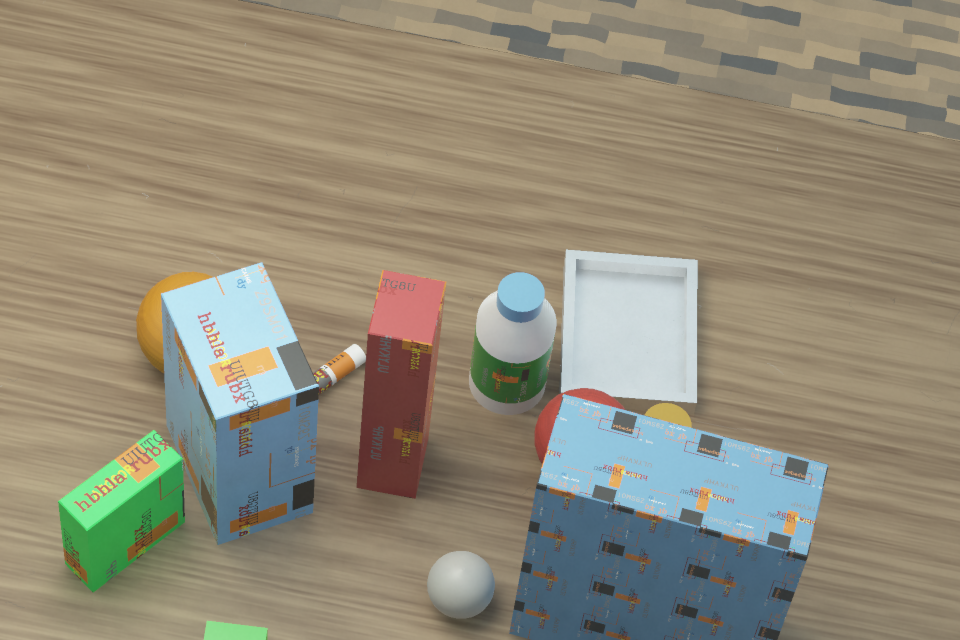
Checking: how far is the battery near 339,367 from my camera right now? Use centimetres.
185 cm

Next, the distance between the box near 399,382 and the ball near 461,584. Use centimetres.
14 cm

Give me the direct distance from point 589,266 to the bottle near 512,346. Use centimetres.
15 cm

